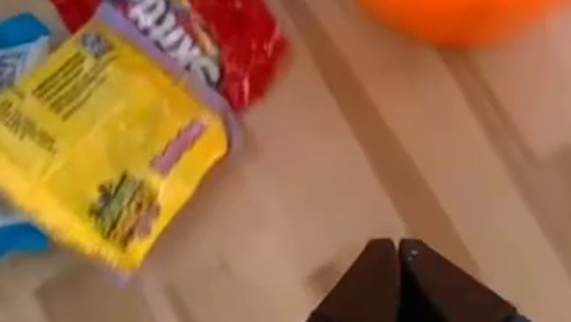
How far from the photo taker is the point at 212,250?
22.4cm

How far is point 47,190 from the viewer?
206mm

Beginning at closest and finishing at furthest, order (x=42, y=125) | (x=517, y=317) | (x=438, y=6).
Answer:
(x=517, y=317)
(x=438, y=6)
(x=42, y=125)

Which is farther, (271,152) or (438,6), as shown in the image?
(271,152)

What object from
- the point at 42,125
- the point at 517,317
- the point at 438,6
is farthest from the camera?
the point at 42,125

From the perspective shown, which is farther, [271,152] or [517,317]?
[271,152]

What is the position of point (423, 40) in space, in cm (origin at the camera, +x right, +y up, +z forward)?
(5.3, 4.6, 22.2)

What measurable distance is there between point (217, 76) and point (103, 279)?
0.284 feet

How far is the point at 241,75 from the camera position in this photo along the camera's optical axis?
22.4cm

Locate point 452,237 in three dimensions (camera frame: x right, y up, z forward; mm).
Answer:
(63, -29, 215)

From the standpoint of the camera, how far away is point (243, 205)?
22.5 centimetres

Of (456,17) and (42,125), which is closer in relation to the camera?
(456,17)

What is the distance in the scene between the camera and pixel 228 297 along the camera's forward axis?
22.1 centimetres

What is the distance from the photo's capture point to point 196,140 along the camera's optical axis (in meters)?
0.209

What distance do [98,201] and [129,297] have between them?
0.139ft

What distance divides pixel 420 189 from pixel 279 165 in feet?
0.177

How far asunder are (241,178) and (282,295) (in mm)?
47

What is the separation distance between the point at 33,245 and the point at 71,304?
3.1 cm

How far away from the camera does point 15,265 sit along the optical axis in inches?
9.07

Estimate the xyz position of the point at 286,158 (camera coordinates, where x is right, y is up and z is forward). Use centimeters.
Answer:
(0.1, 0.1, 22.5)

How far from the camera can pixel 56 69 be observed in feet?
0.713

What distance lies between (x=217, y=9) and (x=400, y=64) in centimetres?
7.2

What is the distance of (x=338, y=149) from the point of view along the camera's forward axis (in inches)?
8.80
